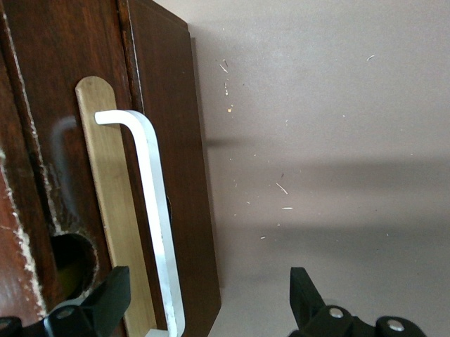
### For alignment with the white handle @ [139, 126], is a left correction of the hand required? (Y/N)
Y

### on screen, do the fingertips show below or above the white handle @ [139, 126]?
below

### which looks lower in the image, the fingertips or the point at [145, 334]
the point at [145, 334]

